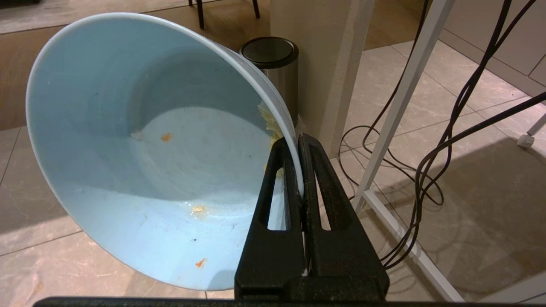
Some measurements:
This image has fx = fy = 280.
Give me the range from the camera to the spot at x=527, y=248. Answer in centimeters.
80.1 cm.
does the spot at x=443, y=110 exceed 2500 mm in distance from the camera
No.
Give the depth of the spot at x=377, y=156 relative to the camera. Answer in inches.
23.8 in.
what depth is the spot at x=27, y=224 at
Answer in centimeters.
84.2 cm.
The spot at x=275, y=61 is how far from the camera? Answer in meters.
0.851 m.
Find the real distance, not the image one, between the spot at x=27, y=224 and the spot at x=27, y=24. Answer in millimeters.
1690 mm.
